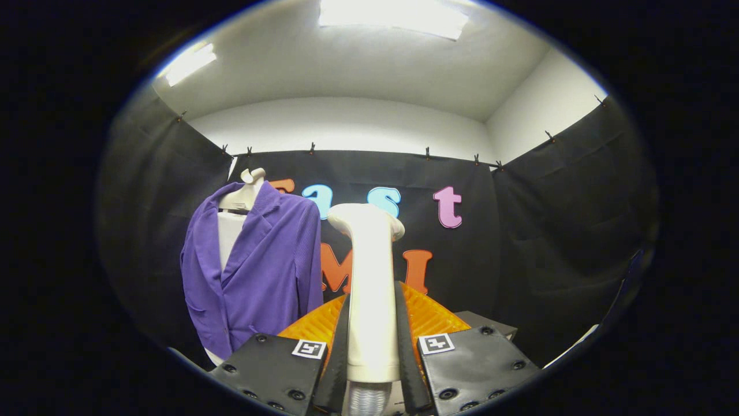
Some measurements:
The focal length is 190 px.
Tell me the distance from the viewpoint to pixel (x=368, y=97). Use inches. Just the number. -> 85.1
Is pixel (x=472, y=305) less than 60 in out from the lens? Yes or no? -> yes
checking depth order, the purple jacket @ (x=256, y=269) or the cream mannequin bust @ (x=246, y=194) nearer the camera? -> purple jacket
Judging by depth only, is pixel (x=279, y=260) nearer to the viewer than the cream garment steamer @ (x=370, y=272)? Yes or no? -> no
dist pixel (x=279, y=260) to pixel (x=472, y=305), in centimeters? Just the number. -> 111.6
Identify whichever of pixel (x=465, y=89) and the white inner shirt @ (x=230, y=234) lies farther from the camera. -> pixel (x=465, y=89)
